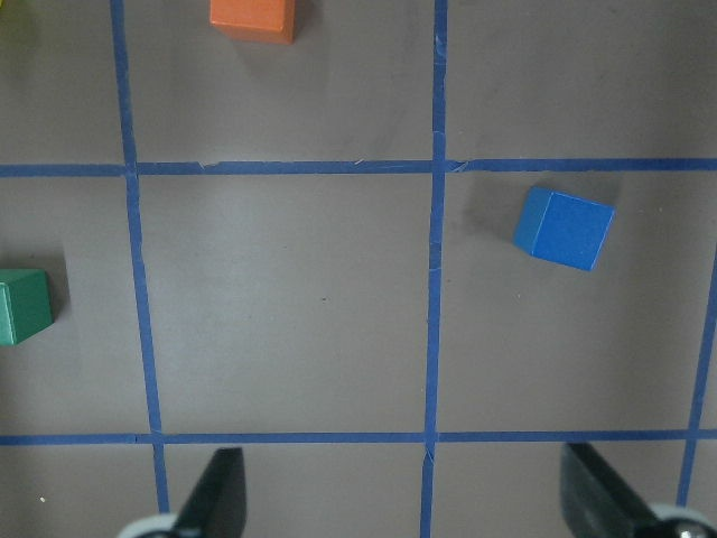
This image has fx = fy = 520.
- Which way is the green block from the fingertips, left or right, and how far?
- left: 27.5 centimetres
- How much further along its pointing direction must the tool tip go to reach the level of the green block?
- around 24.8 centimetres
